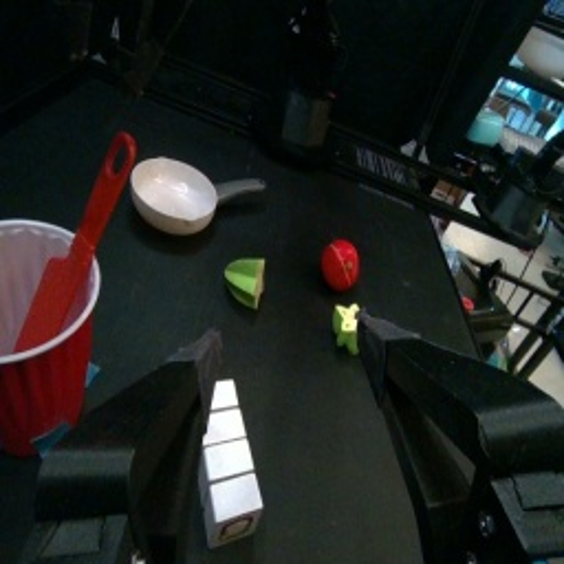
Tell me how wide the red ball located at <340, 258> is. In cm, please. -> 5.0 cm
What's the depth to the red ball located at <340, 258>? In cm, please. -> 48.6 cm
